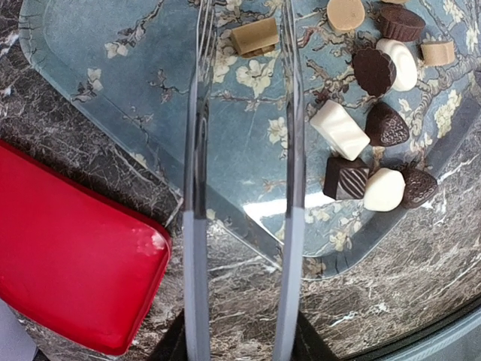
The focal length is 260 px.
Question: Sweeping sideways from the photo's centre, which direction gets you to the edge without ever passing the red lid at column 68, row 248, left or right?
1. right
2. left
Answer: 1.

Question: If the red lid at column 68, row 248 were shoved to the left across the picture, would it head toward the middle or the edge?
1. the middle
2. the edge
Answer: 2.

